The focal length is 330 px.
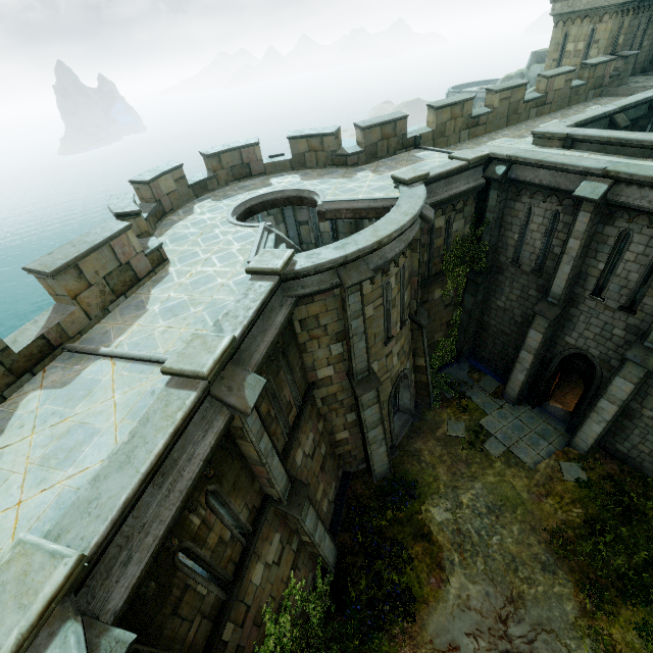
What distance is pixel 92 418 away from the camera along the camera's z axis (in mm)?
5285

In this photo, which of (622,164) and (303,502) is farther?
(622,164)

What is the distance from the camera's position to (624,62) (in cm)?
1903

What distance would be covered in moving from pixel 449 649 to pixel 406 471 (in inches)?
218

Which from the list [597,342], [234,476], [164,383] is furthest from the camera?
[597,342]

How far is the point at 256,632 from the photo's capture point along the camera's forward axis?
7883 mm

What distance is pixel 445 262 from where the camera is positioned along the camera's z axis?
563 inches

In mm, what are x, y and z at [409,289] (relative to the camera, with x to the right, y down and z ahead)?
(3126, -1400, 12273)

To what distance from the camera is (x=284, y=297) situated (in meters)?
8.27

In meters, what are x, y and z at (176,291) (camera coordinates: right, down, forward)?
(-3.73, -0.87, 8.09)

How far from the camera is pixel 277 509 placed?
8.84 metres

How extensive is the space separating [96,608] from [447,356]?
16.7m

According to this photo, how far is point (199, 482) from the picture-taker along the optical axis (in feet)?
17.2

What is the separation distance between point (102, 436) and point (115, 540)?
5.11 ft

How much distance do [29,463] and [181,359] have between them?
2.51 meters

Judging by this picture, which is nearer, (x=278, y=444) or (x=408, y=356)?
(x=278, y=444)

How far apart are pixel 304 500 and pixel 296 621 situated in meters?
3.49

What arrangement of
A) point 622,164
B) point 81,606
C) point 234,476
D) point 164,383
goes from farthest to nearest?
point 622,164
point 234,476
point 164,383
point 81,606

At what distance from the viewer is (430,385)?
1534 cm

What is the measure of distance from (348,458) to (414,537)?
366 cm

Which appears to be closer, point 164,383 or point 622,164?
point 164,383

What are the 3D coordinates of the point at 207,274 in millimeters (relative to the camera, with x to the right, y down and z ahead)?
(-3100, -1344, 8516)

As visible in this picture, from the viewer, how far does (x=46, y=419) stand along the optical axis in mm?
5410
